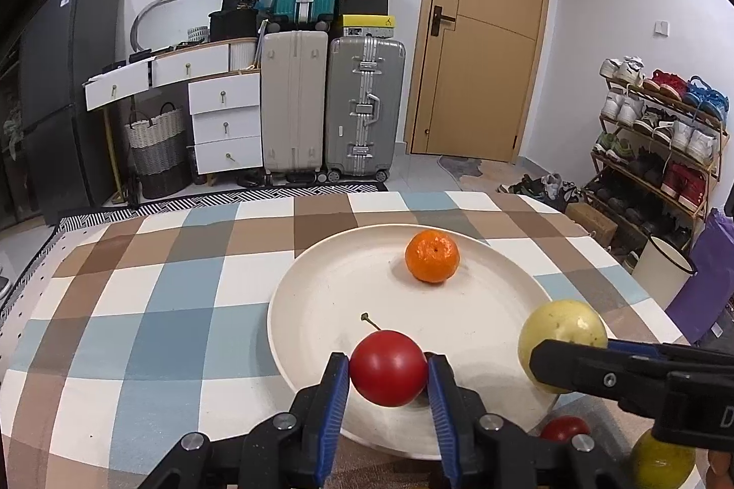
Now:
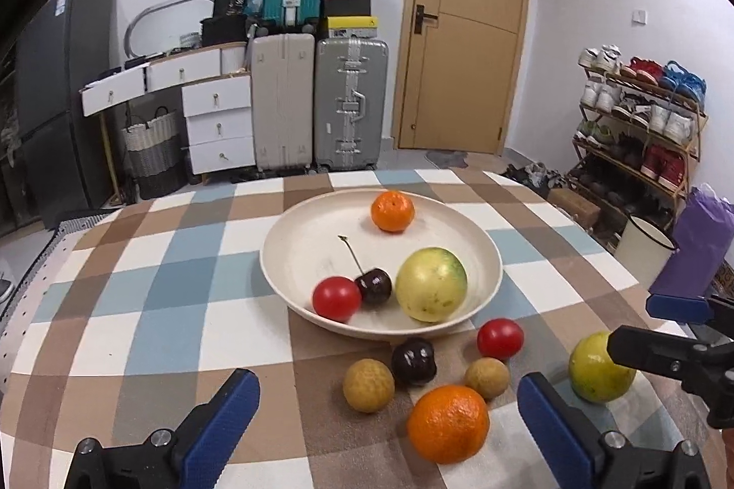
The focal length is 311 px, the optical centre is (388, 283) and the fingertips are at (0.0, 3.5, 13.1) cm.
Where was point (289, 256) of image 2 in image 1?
[305, 316]
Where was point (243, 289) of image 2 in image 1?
[246, 359]
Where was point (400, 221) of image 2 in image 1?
[442, 271]
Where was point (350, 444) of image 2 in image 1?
out of view
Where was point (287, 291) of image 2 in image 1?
[297, 367]
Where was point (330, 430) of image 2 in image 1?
out of view
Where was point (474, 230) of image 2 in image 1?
[529, 284]
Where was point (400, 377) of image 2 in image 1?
out of view
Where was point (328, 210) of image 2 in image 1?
[352, 251]
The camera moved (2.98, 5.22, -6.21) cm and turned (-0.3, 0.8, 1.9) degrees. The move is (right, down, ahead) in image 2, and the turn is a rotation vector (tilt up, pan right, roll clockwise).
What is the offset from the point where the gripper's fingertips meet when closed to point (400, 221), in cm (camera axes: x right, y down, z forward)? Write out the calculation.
In image 1: (442, 271)
Lens distortion: small
With the camera's turn undone = (442, 271) rotated by (0.3, -0.8, -1.9) degrees = (437, 268)
Shift in y = 268 − 221 = 47 px
Pixels from centre = 268 − 283 = -15 px
Depth = (focal length × move down − pixels from centre × move ahead) ÷ shift = (311 × 5.22 − (-15) × (-6.21)) ÷ 47 = (1623.42 − 93.15) ÷ 47 = 1530.27 ÷ 47 = 32.6 cm
Right of the camera = (x − centre x) × depth ÷ focal length = (400 − 388) × 32.6 ÷ 311 = 1.3 cm
Down from the camera = (y − centre y) × depth ÷ focal length = (221 − 283) × 32.6 ÷ 311 = -6.5 cm
Offset = (right, down, depth) − fingertips = (1.3, -6.5, 32.6) − (0.0, 3.5, 13.1) = (1.3, -10.0, 19.5) cm
Would closing now pinch that exact spot? no
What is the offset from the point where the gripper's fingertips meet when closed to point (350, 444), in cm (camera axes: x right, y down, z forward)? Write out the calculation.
In image 1: out of view, so can't triangulate
Estimated depth ≈ 16.9 cm
Right of the camera ≈ -2.3 cm
Down from the camera ≈ 9.8 cm
Offset = (right, down, depth) − fingertips = (-2.3, 9.8, 16.9) − (0.0, 3.5, 13.1) = (-2.3, 6.3, 3.8) cm
Would closing now pinch that exact spot? no
